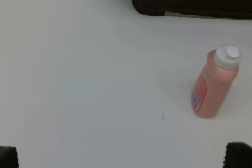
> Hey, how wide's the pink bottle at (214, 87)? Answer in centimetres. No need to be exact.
4 cm
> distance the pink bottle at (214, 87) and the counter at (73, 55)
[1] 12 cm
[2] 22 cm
[2]
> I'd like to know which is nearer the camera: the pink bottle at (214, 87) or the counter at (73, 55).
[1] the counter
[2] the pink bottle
[2]
